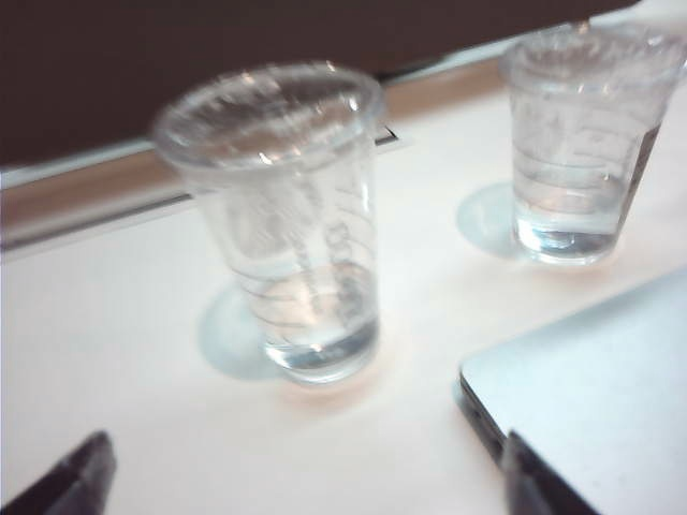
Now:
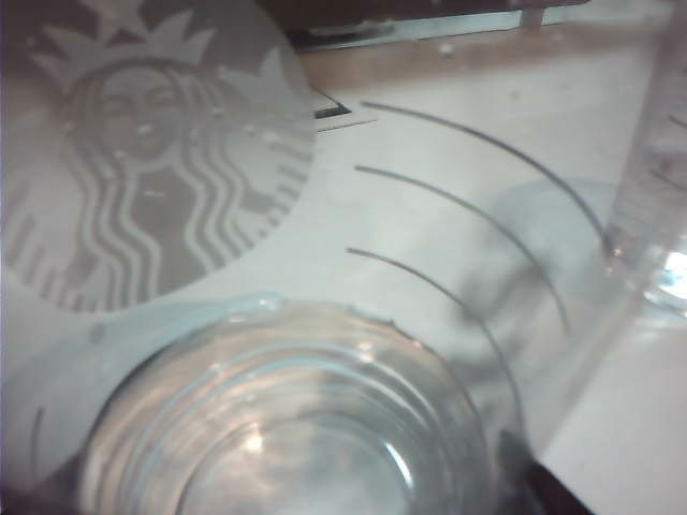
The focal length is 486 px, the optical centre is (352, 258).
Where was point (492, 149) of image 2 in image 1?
[482, 160]
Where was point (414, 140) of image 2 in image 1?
[433, 157]
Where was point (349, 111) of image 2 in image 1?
[397, 138]
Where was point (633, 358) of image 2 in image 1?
[496, 279]
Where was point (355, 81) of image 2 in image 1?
[409, 111]
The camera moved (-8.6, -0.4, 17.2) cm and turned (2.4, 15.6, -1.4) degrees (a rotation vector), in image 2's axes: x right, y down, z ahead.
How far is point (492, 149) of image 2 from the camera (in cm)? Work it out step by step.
In image 1: (482, 160)
Lens distortion: small
With the camera's turn undone = (482, 160) rotated by (-2.4, -15.6, 1.4) degrees = (348, 186)
Parallax in x = 348 − 492 = -144 px
Pixels from centre = 348 − 352 = -4 px
Depth = (focal length × move right − pixels from centre × move ahead) ÷ parallax = (486 × (-8.6) − (-4) × 17.2) ÷ (-144) = (-4179.6 − (-68.8)) ÷ (-144) = -4110.8 ÷ (-144) = 28.5 cm
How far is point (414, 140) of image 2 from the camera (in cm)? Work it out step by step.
In image 1: (433, 157)
Lens distortion: small
With the camera's turn undone = (433, 157) rotated by (-2.4, -15.6, 1.4) degrees = (302, 179)
Parallax in x = 302 − 414 = -112 px
Pixels from centre = 302 − 352 = -50 px
Depth = (focal length × move right − pixels from centre × move ahead) ÷ parallax = (486 × (-8.6) − (-50) × 17.2) ÷ (-112) = (-4179.6 − (-860)) ÷ (-112) = -3319.6 ÷ (-112) = 29.6 cm
